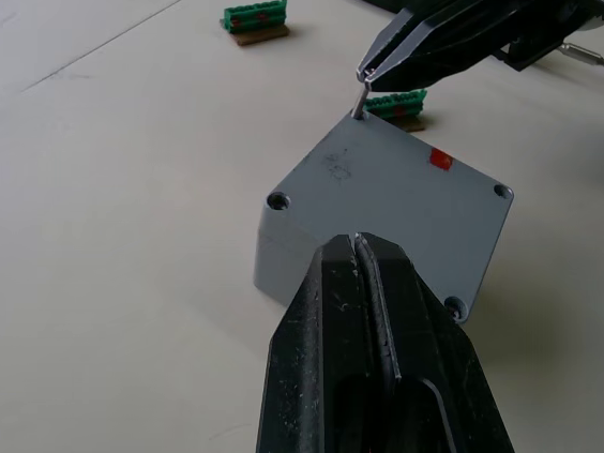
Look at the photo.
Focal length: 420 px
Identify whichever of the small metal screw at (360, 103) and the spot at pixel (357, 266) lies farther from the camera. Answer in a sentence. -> From the camera's viewpoint, the farther of the small metal screw at (360, 103) and the spot at pixel (357, 266) is the small metal screw at (360, 103).
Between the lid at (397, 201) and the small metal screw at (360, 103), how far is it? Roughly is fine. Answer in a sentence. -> The real-world distance between the small metal screw at (360, 103) and the lid at (397, 201) is approximately 47 mm.
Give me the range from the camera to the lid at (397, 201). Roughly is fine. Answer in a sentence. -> The depth of the lid at (397, 201) is 151 mm.
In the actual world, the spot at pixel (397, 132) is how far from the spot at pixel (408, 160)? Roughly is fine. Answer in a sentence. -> The segment joining the spot at pixel (397, 132) and the spot at pixel (408, 160) has a length of 14 mm.
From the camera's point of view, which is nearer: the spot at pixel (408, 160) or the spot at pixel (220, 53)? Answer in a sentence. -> In this photo, of the spot at pixel (408, 160) and the spot at pixel (220, 53), the one closer to the camera is the spot at pixel (408, 160).
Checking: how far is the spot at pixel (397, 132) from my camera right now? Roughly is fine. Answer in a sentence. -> Seen from the camera, the spot at pixel (397, 132) lies at a depth of 169 mm.
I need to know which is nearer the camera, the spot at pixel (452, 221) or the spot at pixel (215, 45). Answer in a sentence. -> Comparing how far the spot at pixel (452, 221) and the spot at pixel (215, 45) are from the camera, the nearer is the spot at pixel (452, 221).
